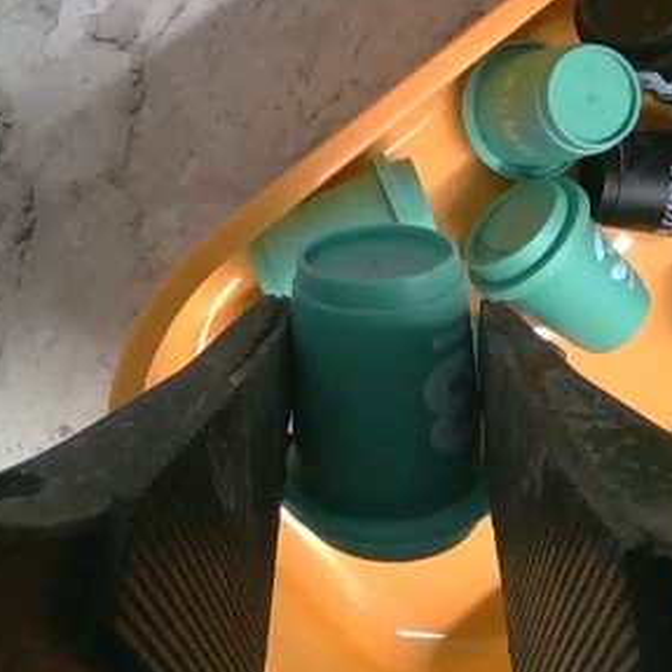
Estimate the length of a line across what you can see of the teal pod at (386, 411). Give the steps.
Real size ≈ 5.1 cm
Opposite edges: (386, 225), (386, 560)
Size in the image = 560 − 225 = 335 px
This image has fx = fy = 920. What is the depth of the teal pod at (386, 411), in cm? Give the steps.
Distance = focal length × real size / size in the image = 920 × 5.1 / 335 = 14.0 cm
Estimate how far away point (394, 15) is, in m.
0.24
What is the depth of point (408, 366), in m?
0.13
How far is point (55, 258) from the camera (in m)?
0.23
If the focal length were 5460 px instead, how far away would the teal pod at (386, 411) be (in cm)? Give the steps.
Distance = focal length × real size / size in the image = 5460 × 5.1 / 335 = 83.1 cm
